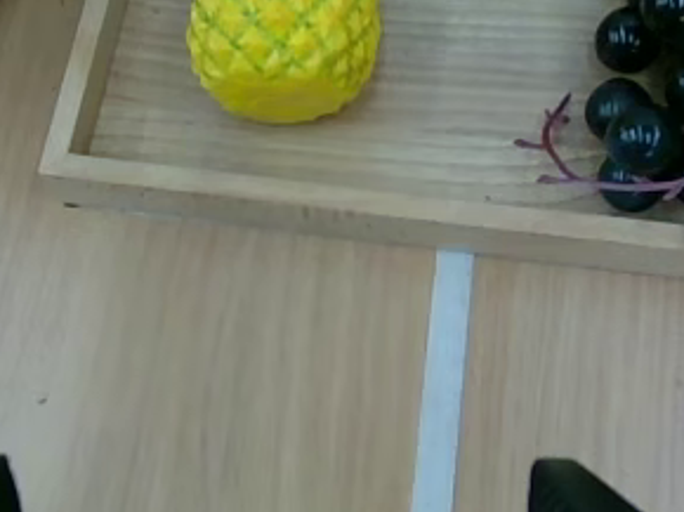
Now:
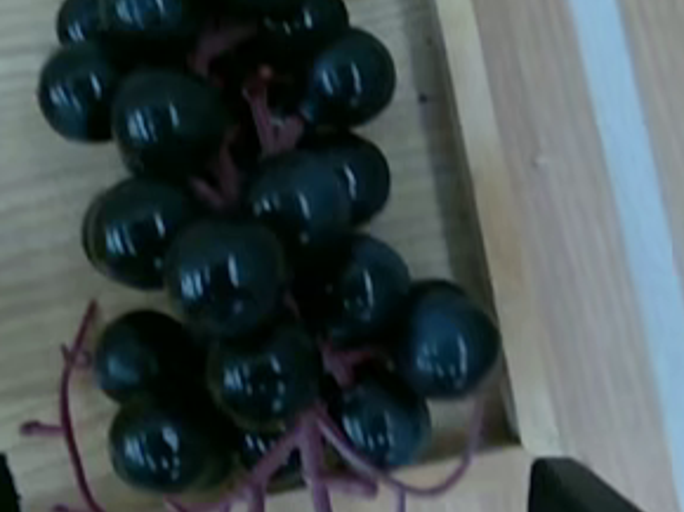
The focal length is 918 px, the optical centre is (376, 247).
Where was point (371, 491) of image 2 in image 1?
out of view
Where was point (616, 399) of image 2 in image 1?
out of view
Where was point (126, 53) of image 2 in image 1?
out of view
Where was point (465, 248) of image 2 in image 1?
out of view
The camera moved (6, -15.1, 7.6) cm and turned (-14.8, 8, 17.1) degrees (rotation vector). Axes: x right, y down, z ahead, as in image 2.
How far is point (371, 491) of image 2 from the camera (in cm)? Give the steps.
In image 1: out of view, so can't triangulate
Depth by eye: about 18.2 cm
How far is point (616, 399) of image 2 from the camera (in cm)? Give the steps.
In image 1: out of view, so can't triangulate
Depth by eye: about 22.5 cm
